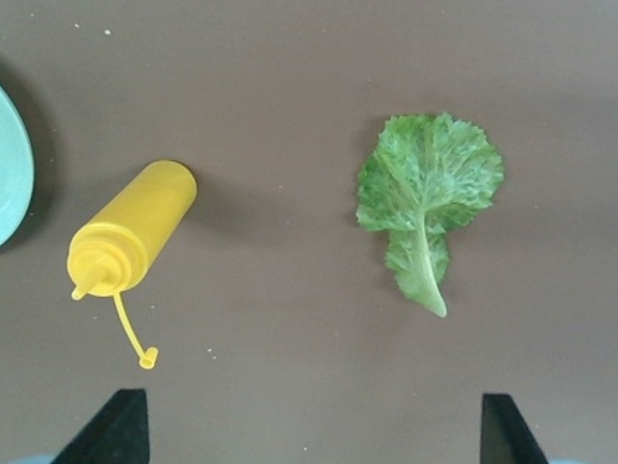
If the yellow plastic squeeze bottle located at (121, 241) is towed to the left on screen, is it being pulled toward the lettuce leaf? No
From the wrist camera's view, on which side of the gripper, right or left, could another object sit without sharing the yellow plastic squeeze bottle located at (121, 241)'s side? Right
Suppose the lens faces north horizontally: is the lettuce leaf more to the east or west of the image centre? East
